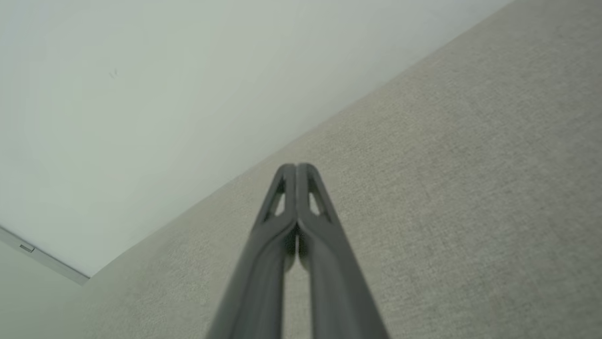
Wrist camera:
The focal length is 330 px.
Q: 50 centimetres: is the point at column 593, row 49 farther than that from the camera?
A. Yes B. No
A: B.
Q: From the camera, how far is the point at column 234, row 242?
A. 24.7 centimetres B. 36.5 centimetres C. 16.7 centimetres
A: B.
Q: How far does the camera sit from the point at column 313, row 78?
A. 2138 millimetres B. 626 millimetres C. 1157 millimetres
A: B.
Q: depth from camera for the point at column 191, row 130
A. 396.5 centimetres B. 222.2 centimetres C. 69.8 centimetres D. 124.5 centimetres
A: C.
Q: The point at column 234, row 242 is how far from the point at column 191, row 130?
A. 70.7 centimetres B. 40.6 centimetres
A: B.
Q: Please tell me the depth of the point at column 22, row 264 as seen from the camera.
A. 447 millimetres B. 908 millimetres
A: B.
